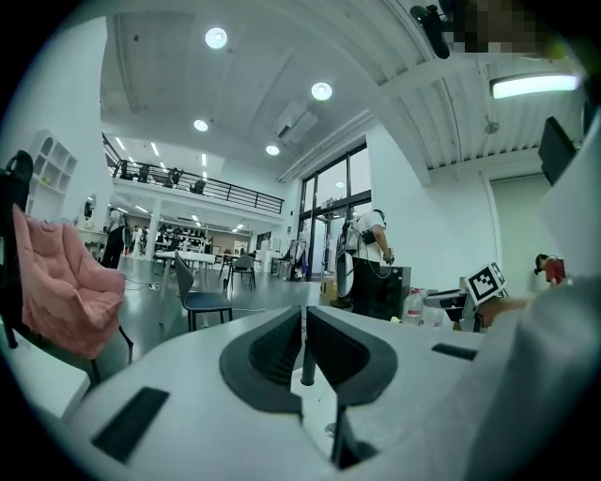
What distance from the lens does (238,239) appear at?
6430 millimetres

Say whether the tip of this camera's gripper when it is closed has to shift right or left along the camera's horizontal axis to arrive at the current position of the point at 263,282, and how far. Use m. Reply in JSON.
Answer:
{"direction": "left", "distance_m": 1.149}

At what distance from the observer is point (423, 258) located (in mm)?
2030

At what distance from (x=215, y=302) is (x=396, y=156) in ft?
13.308

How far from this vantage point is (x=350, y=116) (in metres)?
3.627

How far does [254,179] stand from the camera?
238.38 inches

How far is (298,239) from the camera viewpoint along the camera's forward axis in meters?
5.782

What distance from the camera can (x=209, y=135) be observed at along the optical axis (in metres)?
4.418

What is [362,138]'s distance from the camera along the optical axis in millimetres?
3509

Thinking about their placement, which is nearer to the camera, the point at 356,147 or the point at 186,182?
the point at 356,147

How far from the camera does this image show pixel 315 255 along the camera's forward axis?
16.277ft

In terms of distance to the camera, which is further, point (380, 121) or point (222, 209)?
point (222, 209)

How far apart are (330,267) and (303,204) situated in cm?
304.6

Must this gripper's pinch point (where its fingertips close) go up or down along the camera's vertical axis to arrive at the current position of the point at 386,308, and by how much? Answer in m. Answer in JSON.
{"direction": "down", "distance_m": 0.978}

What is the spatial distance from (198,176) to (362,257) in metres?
6.577

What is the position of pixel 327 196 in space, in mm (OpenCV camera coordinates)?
(885, -1459, 4885)

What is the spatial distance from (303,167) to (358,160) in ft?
7.867

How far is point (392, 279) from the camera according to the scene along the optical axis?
1779 millimetres

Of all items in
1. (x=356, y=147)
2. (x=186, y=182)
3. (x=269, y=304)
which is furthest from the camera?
(x=186, y=182)

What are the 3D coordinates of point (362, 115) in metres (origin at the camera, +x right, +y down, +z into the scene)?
(1.622, -3.292, 2.913)

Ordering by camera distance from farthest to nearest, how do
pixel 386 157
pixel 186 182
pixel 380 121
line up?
pixel 186 182 > pixel 386 157 > pixel 380 121

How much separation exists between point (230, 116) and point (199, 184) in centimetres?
292.0

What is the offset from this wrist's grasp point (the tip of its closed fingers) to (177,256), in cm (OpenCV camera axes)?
(-87.5, 8.0, 67.8)

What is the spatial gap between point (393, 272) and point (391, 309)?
532 mm

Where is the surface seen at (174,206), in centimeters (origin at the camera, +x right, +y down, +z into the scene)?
(-502.1, -123.9, 436.7)

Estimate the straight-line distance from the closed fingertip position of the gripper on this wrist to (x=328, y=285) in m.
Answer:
3.078

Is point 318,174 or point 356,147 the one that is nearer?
point 356,147
